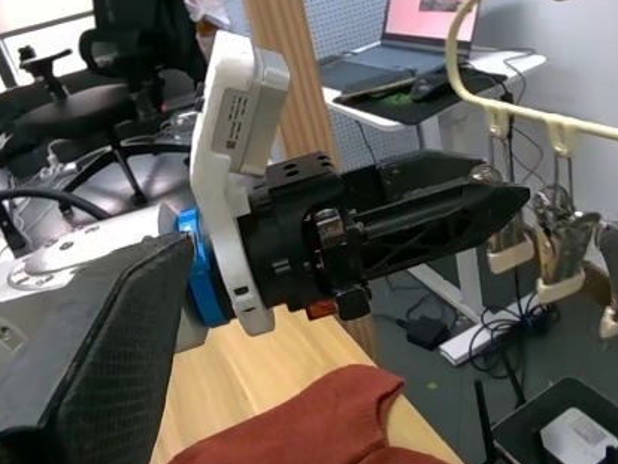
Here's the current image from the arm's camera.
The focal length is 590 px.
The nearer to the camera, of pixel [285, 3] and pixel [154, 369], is pixel [154, 369].
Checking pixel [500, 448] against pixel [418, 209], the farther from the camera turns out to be pixel [500, 448].
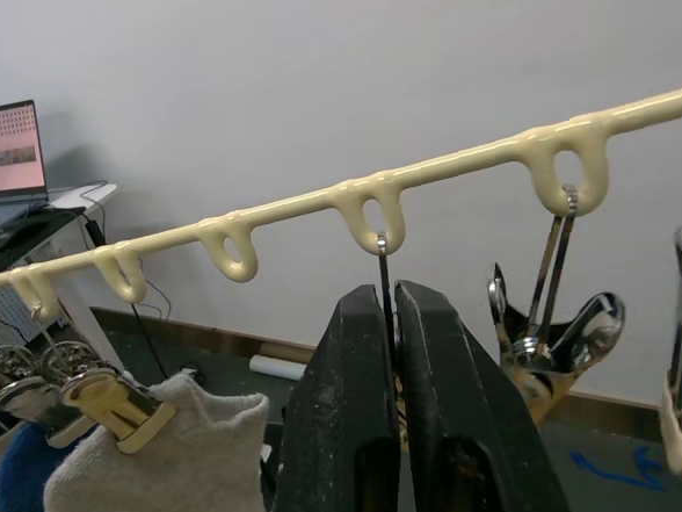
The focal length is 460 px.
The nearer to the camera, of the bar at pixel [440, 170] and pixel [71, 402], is the bar at pixel [440, 170].
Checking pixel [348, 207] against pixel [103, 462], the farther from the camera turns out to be pixel [103, 462].
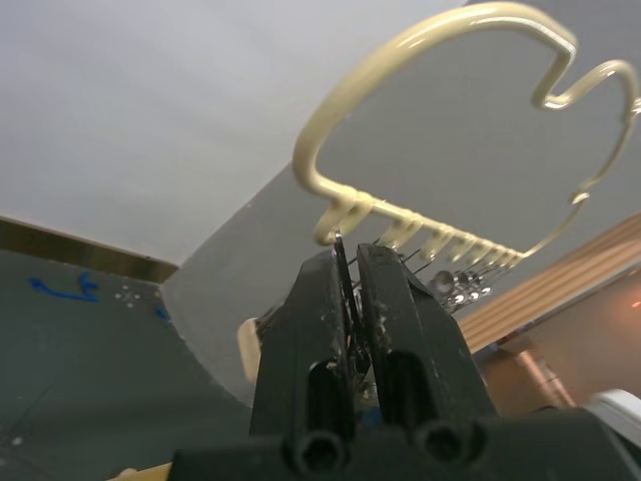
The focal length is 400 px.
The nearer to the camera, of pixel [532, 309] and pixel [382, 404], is pixel [382, 404].
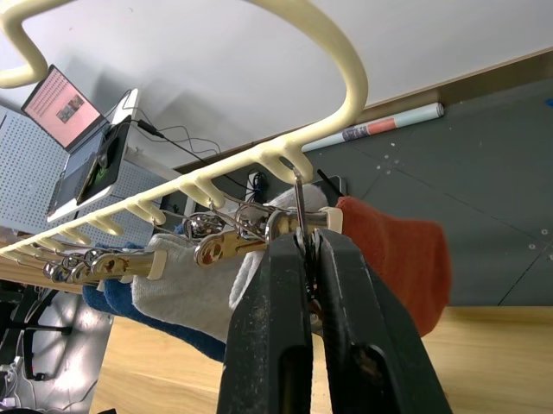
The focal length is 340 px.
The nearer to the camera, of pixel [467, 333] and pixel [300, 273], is pixel [300, 273].
